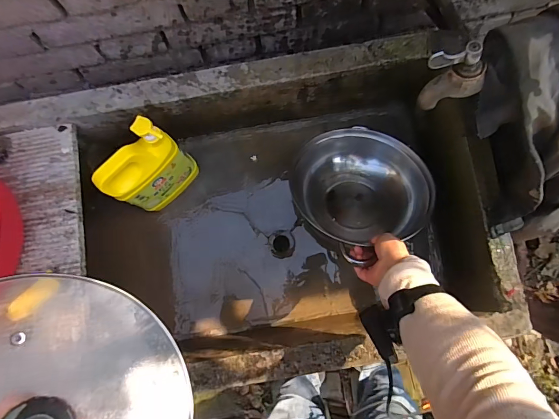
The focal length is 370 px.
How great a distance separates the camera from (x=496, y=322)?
560 millimetres

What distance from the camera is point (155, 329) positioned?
82.3 centimetres

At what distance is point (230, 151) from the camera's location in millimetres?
834

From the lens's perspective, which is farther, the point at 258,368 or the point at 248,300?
the point at 248,300

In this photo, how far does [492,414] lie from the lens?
27.8 centimetres

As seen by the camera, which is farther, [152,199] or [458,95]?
[152,199]

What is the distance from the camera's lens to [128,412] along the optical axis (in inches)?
14.01

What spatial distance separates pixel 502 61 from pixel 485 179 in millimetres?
290

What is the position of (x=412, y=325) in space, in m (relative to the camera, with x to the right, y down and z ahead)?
(0.156, 0.135, 0.422)

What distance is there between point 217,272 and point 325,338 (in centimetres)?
32.4

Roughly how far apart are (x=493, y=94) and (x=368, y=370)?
84.8cm

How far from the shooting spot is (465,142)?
0.603 meters

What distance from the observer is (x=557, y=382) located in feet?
3.868

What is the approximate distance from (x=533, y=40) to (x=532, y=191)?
0.228m

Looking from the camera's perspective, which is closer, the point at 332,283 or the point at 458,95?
the point at 458,95

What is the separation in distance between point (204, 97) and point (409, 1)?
0.426 metres

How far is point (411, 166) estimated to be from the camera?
69.2 cm

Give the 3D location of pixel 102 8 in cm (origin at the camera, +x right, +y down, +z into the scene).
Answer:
(-27.7, -31.5, 58.7)

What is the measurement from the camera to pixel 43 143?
2.126ft

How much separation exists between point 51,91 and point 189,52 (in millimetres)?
294

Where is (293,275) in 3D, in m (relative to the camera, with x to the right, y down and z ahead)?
(0.031, 0.145, 0.801)

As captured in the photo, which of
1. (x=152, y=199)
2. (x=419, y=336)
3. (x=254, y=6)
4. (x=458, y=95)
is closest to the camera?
(x=458, y=95)

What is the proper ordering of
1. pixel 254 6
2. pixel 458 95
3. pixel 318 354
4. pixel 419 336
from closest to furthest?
pixel 458 95 < pixel 419 336 < pixel 318 354 < pixel 254 6
